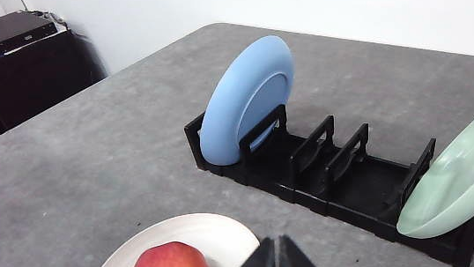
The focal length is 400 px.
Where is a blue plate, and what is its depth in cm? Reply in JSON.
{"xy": [255, 85], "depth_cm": 49.1}
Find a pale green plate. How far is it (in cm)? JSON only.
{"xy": [466, 173], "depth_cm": 44.8}
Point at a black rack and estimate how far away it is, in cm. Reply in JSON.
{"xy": [351, 186], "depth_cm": 53.1}
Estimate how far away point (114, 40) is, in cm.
154.9
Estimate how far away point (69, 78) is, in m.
1.67
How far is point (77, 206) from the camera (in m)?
0.60
